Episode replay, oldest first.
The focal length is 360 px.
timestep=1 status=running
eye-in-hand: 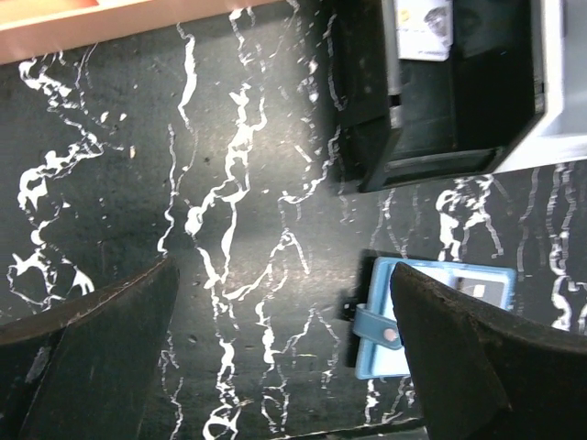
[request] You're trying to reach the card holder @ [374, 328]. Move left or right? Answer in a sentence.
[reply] Compared with the jaws, the card holder @ [374, 328] is off to the right.
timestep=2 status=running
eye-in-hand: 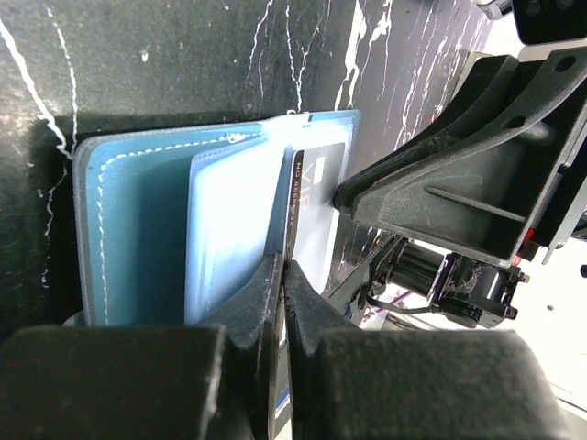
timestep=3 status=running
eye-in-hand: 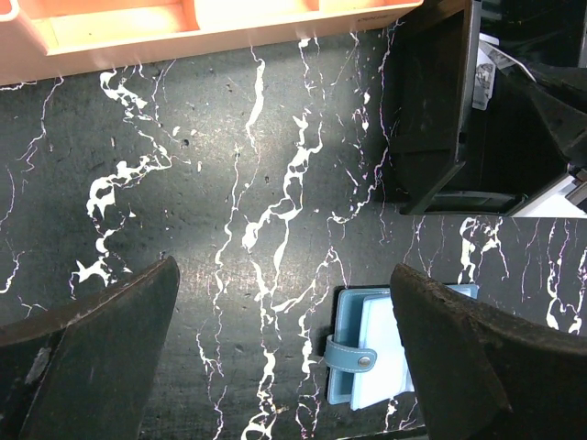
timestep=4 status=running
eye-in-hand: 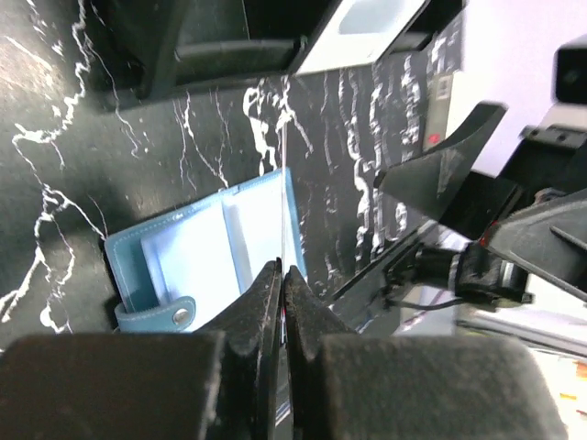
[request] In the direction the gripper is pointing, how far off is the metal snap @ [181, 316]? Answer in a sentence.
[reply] For the fingertips to be even with the metal snap @ [181, 316], the arm must advance 0.009 m.
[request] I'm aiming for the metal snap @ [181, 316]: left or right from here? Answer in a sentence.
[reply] The side of the gripper that the metal snap @ [181, 316] is on is the left.
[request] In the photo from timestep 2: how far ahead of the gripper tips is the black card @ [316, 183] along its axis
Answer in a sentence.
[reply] The axial distance from the jaws to the black card @ [316, 183] is 0.031 m.
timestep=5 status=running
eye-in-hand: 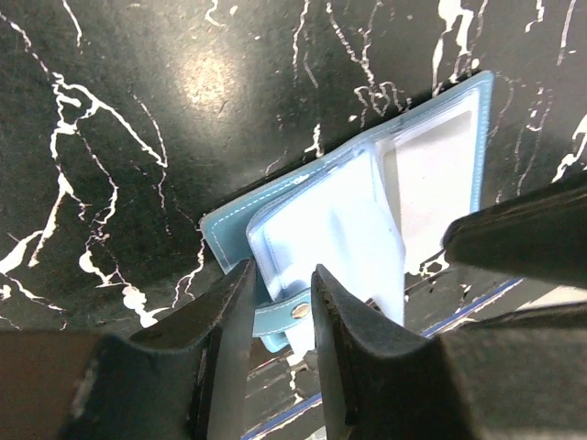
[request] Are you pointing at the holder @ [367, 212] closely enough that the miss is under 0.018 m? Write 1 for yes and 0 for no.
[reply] 0
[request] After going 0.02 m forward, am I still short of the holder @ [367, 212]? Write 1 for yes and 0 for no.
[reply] 1
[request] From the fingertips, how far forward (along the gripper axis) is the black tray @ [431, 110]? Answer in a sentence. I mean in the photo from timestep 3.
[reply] The fingertips would draw even with the black tray @ [431, 110] after a forward move of 0.152 m.
